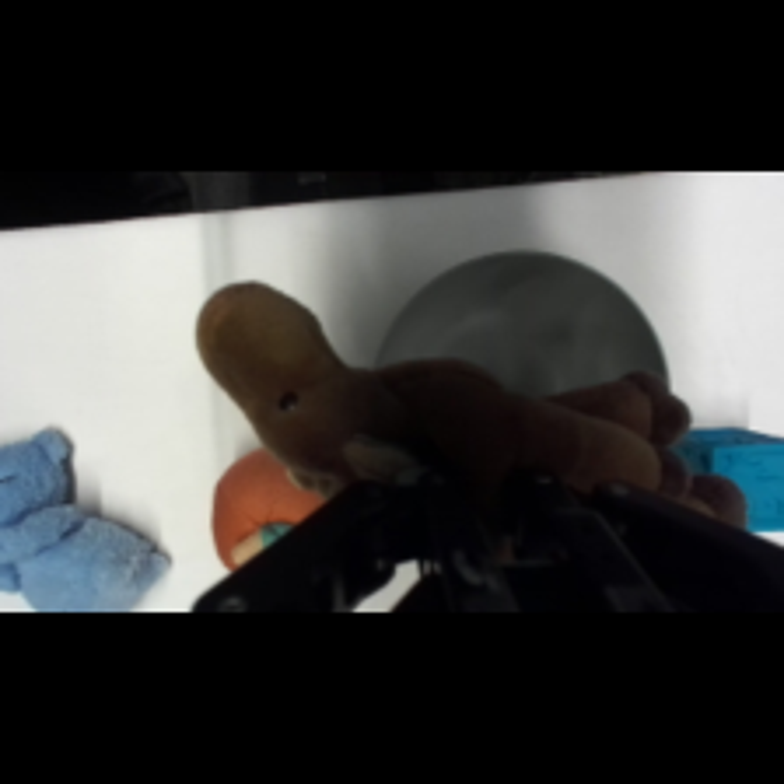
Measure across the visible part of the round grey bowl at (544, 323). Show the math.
Physical size: about 16.0 cm
Edge pixels: (397, 323), (645, 323)
Apparent size = 645 - 397 = 248 px
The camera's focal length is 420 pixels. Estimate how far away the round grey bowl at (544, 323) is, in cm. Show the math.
Distance = focal length * physical size / apparent size = 420 * 16.0 / 248 = 27.1 cm
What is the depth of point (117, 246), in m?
0.31
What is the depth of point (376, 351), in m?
0.32
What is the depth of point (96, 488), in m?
0.33
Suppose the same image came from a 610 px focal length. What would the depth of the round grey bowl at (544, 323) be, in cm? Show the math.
Distance = focal length * physical size / apparent size = 610 * 16.0 / 248 = 39.4 cm
